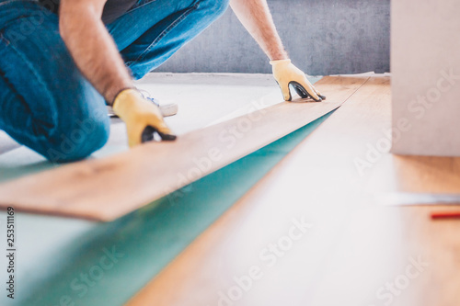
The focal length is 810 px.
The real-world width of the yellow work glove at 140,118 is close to 0.1 metres.
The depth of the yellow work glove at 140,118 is 2.0 metres.
